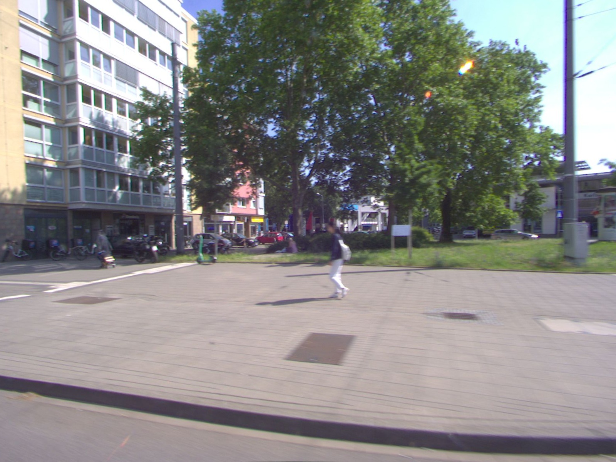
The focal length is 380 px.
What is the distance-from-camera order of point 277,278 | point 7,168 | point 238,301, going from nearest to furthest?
point 238,301, point 277,278, point 7,168

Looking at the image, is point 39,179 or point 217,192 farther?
point 39,179

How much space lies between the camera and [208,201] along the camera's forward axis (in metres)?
18.2

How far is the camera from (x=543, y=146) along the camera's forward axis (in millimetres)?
31956

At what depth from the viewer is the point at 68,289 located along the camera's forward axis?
9916 mm

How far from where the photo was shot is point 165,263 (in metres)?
15.9

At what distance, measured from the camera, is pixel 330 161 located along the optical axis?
28.3 m

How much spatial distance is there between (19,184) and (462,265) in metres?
24.6

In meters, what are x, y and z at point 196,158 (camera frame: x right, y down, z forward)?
(-6.38, -3.98, 21.38)

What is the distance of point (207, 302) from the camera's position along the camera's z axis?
8150mm

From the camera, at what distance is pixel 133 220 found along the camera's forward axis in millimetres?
33370

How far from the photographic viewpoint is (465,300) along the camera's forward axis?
803cm

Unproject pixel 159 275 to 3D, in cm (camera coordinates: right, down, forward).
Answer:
(-489, 142, 1221)

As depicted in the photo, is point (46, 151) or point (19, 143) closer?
point (19, 143)

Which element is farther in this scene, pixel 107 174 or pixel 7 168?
pixel 107 174

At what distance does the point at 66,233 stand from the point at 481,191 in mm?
31125

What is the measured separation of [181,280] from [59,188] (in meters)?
19.1

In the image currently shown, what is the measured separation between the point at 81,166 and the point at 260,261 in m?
17.0

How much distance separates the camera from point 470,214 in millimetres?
34660

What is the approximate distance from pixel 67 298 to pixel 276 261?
303 inches

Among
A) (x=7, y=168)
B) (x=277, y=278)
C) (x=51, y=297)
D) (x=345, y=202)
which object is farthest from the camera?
(x=345, y=202)

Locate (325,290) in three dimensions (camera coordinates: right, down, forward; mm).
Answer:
(409, 1387, 9195)

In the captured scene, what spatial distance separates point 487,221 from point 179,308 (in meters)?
32.3
